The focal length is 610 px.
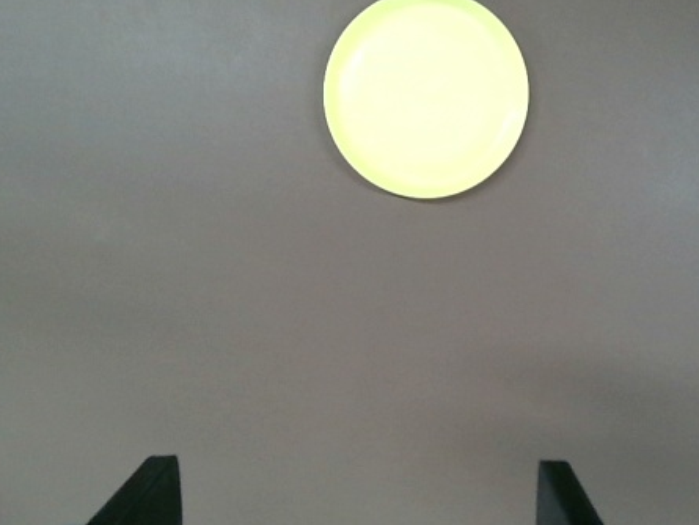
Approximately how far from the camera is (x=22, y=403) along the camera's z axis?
64.5cm

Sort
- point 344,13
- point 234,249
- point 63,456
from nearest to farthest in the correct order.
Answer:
point 344,13, point 234,249, point 63,456

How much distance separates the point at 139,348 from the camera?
0.62 metres

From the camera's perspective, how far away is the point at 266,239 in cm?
59.4

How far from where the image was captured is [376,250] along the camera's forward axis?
583mm

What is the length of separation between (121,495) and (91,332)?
1.760ft

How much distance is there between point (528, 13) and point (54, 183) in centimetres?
47.7

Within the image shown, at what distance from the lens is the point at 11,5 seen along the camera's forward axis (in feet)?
1.95

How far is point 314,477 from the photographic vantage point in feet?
2.03

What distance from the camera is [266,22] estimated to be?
567mm

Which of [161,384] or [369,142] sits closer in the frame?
[369,142]

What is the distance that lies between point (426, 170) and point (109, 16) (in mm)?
330

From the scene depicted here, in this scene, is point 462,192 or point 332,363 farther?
point 332,363

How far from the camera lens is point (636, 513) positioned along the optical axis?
22.90 inches

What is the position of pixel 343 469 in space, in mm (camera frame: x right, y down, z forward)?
(-5, 207, 614)

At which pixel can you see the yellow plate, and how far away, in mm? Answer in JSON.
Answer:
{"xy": [426, 93], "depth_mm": 552}

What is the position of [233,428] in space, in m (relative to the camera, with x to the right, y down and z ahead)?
(-0.115, 0.166, 0.622)

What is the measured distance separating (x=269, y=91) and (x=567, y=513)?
1.694 feet
